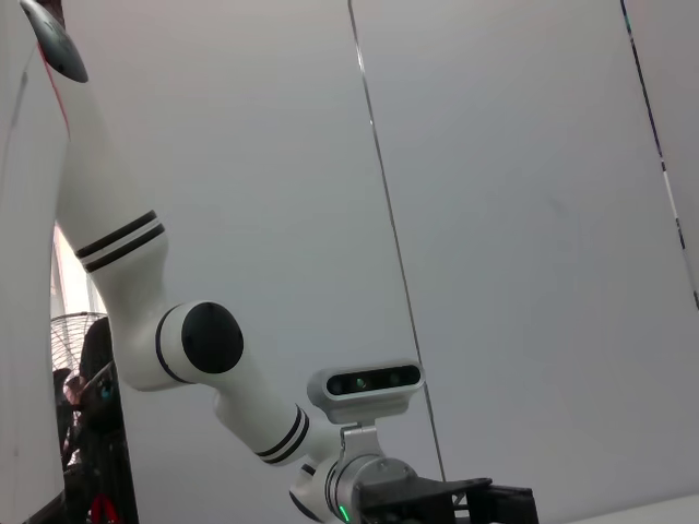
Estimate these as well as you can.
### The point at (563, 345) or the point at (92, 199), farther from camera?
The point at (563, 345).

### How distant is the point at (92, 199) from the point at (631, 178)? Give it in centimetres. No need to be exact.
76 centimeters.

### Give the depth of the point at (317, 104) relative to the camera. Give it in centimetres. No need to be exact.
95 centimeters.

